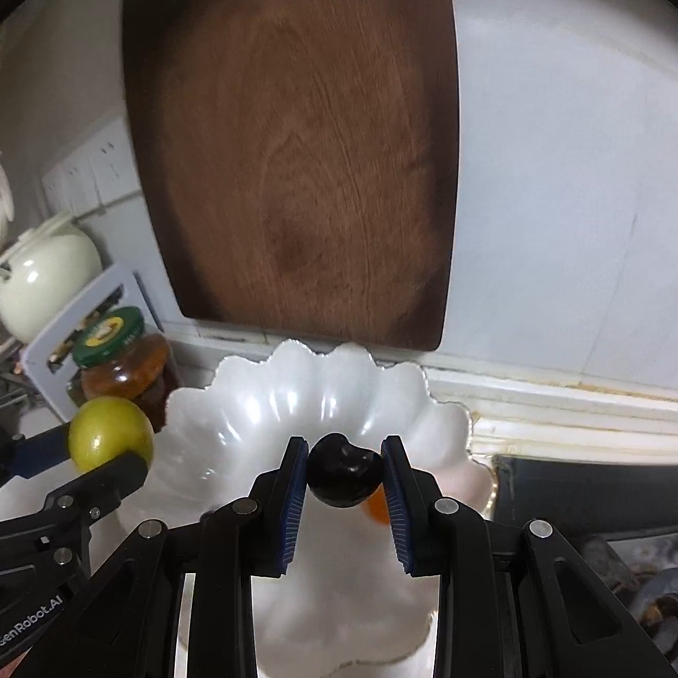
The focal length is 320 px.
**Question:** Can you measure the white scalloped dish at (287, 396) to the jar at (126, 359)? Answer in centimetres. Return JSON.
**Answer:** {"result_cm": 15.7}

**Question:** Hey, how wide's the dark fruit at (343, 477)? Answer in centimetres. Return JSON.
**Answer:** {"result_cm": 2.8}

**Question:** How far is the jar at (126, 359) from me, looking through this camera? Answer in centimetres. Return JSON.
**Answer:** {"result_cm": 23.1}

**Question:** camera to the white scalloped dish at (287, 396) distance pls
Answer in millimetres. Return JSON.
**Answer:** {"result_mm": 310}

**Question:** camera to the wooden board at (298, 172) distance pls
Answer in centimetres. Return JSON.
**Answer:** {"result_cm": 18.7}

